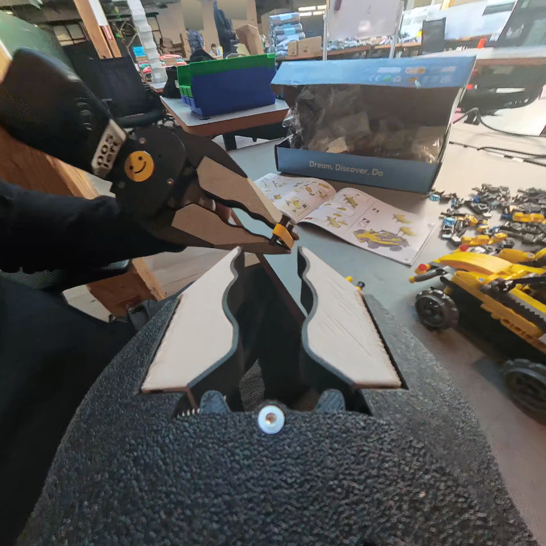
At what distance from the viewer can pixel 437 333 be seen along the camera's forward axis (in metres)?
0.224

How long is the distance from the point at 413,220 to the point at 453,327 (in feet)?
0.639

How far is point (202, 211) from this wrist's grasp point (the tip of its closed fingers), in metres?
0.077

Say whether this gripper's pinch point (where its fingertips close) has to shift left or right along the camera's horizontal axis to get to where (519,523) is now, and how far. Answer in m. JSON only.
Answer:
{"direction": "right", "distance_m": 0.046}

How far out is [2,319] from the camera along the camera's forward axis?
20.2cm

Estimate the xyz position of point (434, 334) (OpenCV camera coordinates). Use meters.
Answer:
(0.158, 0.060, 0.224)

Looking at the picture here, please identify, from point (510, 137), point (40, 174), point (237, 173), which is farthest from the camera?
point (40, 174)

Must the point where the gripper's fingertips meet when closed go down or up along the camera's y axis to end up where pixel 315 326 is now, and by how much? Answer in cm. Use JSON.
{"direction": "down", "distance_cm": 3.3}

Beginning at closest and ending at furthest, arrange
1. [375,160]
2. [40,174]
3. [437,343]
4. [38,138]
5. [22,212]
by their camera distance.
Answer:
1. [38,138]
2. [437,343]
3. [22,212]
4. [375,160]
5. [40,174]

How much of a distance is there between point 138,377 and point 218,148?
0.179m

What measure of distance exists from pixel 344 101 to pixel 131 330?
564 mm

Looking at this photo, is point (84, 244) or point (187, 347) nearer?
point (187, 347)

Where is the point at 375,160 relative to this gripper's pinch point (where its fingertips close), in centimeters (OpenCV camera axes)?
(18.9, -19.3, 26.9)

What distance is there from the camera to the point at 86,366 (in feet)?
0.754

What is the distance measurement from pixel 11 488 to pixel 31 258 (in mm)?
271

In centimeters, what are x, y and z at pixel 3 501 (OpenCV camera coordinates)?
(-17.3, 14.6, 14.7)

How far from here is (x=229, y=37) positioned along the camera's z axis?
3.515 metres

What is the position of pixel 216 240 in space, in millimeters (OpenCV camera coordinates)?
(-46, -27, 188)

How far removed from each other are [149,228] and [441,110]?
49.7 centimetres

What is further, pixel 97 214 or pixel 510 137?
pixel 510 137

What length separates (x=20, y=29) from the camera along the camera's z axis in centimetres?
386.2

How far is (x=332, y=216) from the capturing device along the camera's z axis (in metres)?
0.368

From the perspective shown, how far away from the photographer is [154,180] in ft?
0.616

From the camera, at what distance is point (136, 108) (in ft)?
9.056

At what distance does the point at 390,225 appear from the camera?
0.356m

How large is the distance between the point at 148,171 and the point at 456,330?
1.041 feet

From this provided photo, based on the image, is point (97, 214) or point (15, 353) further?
point (97, 214)
